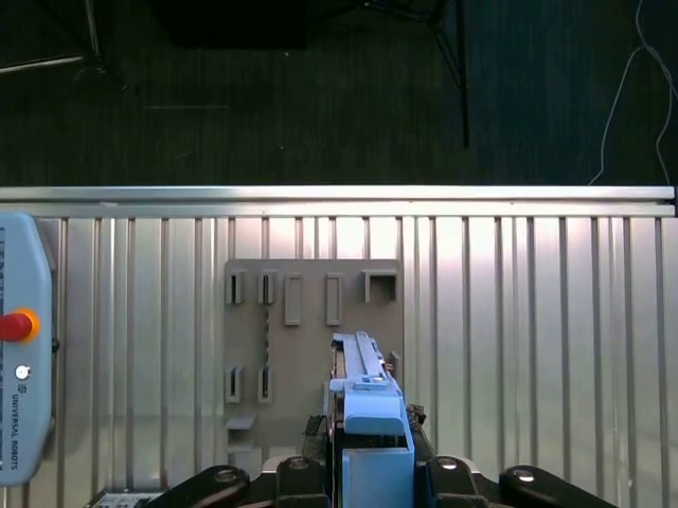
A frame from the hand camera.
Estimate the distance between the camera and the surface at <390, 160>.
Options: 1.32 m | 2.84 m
1.32 m
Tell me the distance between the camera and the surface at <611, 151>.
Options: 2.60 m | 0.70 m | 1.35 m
1.35 m
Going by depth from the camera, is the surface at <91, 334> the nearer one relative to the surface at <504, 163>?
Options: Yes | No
Yes
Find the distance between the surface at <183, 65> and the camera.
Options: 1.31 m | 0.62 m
1.31 m
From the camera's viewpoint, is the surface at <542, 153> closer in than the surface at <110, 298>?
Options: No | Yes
No
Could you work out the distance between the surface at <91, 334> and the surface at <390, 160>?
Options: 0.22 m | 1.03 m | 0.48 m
1.03 m
